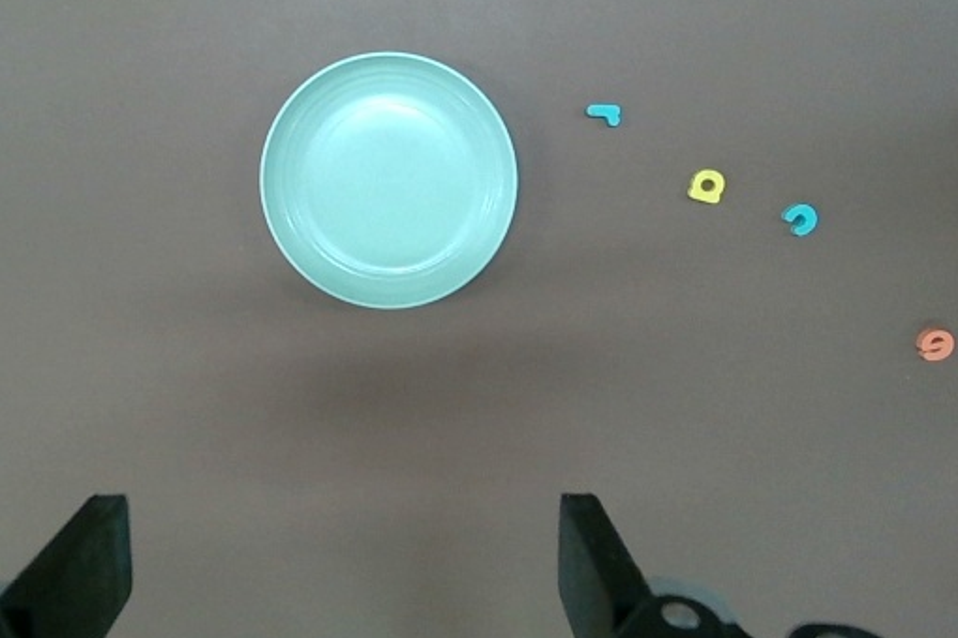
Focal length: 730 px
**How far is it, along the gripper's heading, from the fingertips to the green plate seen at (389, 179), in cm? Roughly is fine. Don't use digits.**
forty-two centimetres

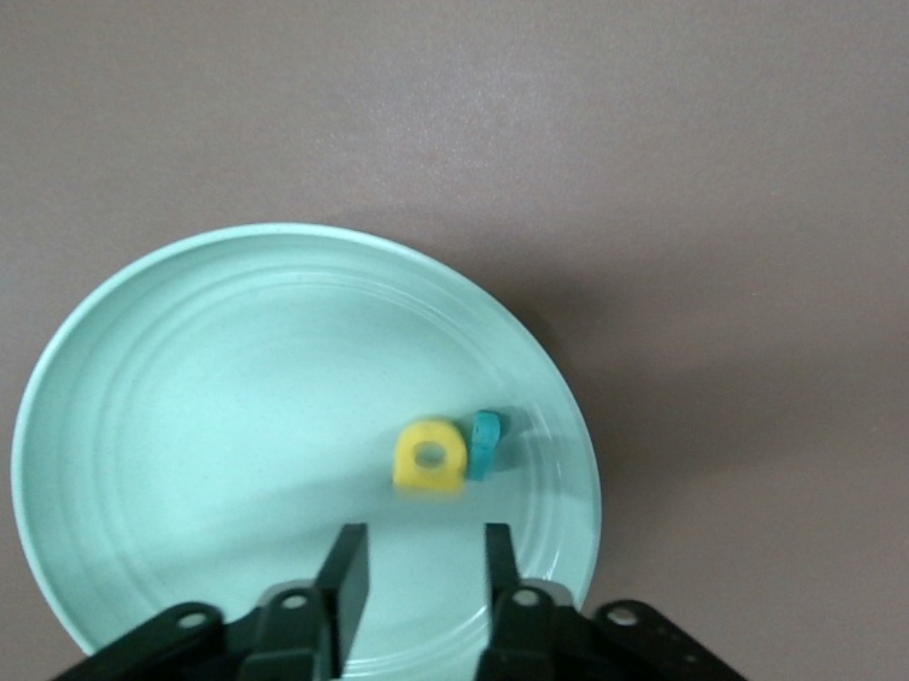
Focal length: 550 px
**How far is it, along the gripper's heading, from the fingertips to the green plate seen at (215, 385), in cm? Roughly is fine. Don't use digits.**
three centimetres

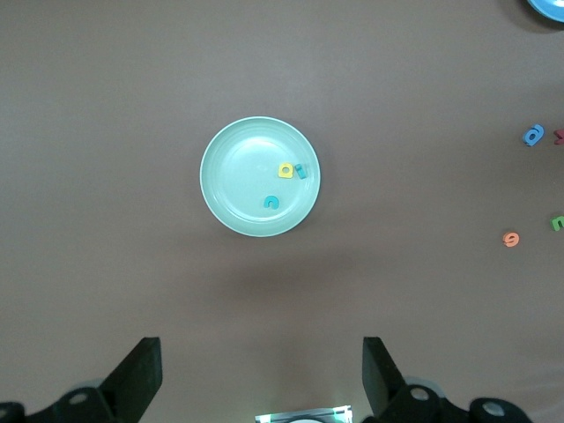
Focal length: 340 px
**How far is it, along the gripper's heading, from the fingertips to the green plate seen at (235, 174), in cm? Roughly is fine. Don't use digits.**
forty-two centimetres

